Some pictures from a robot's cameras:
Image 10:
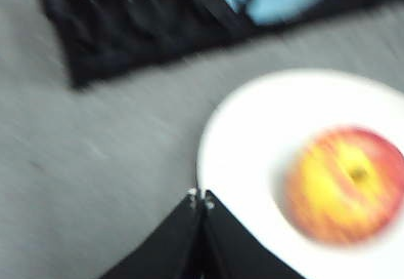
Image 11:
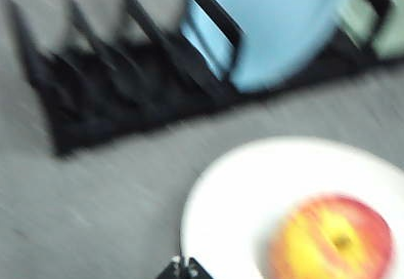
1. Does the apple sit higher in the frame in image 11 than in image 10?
no
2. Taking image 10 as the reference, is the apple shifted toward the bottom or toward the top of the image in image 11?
toward the bottom
